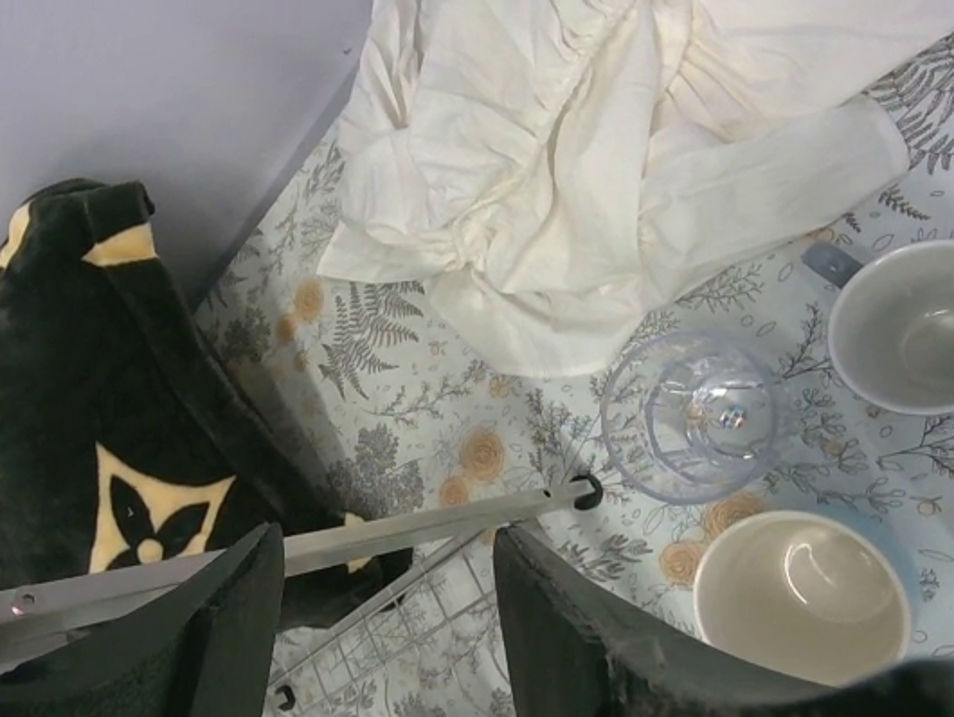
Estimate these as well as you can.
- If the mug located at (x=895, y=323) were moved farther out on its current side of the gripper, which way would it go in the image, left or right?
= right
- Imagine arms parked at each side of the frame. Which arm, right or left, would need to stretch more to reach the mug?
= left
